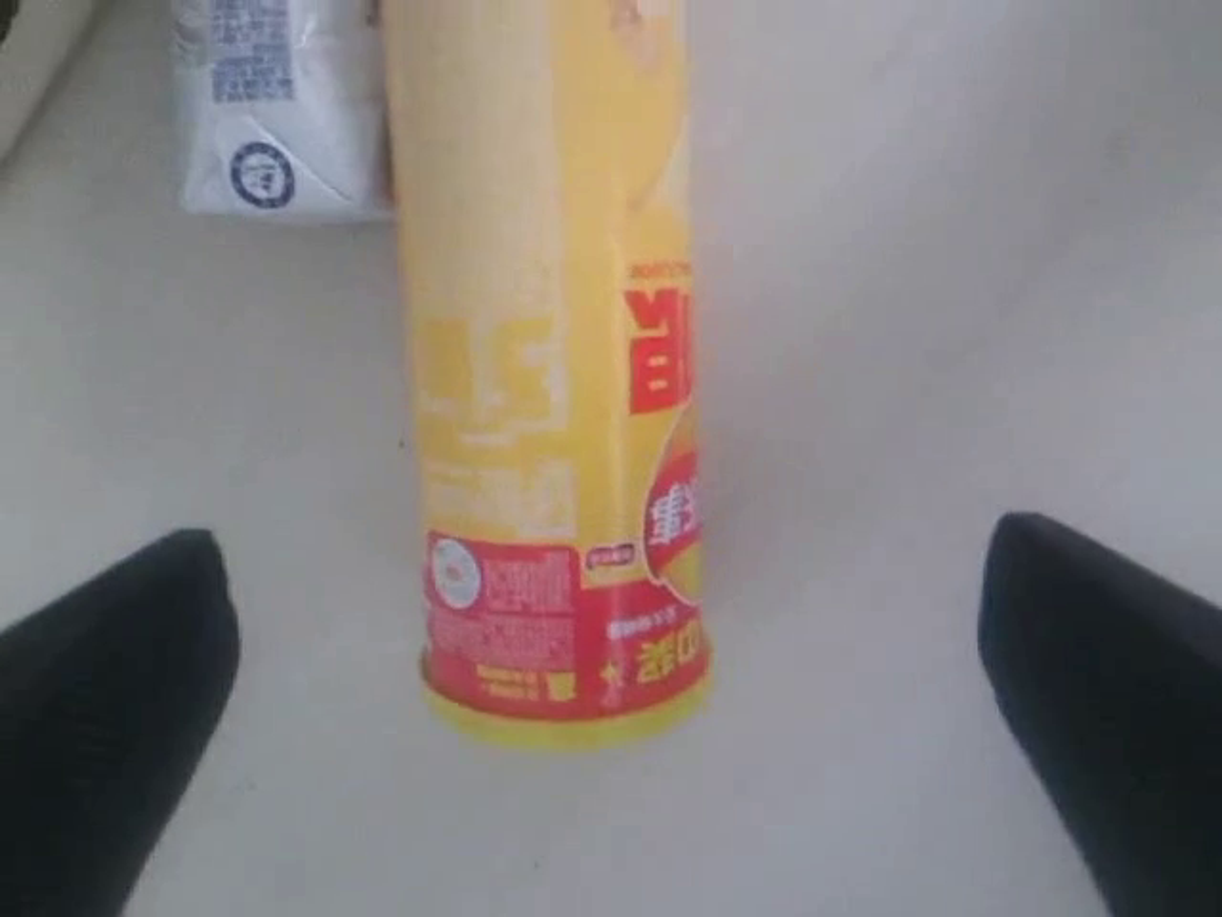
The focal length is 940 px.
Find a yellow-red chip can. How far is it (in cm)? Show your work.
Location: (556, 383)
Opposite edges: (413, 375), (695, 364)
Size in the image = √((695 - 413)² + (375 - 364)²) = 282 px
Real size ≈ 6.0 cm
Distance = focal length × real size / size in the image = 940 × 6.0 / 282 = 20.0 cm
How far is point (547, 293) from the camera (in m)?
0.180
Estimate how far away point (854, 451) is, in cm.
24.7
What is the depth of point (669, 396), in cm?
19.4
